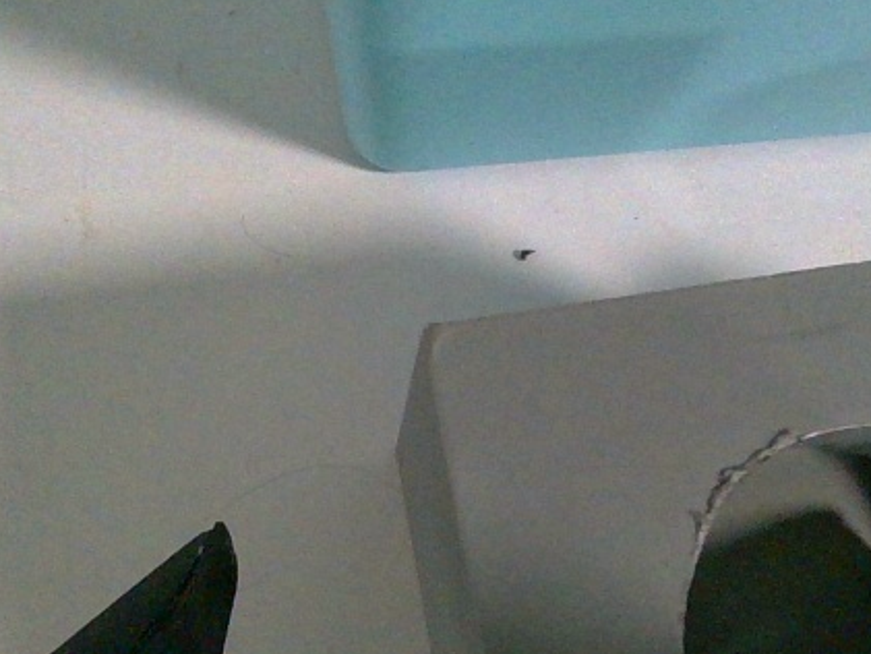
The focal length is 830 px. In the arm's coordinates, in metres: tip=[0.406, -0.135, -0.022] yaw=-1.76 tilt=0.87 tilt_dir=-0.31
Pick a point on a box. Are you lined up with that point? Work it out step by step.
Box: at (569, 441)
Spot straight below the gripper: (552, 540)
Gap right in the image: about -0.002 m
Gap up in the image: about 0.008 m
Image right, in the arm's axes = (cos(yaw), sin(yaw)) = (cos(-1.76), sin(-1.76)) = (-0.188, -0.982)
Image up, in the arm's axes = (-sin(yaw), cos(yaw)) = (0.982, -0.188)
Move = gap right * image right + gap up * image up = -0.002 * (-0.188, -0.982) + 0.008 * (0.982, -0.188) = (0.008, 0.000) m
Goal = tip + move = (0.406, -0.135) + (0.008, 0.000) = (0.414, -0.135) m
Length of the move = sqrt(0.008^2 + 0.000^2) = 0.008 m
Lined up (within 0.02 m)? 0.008 < 0.02, so yes
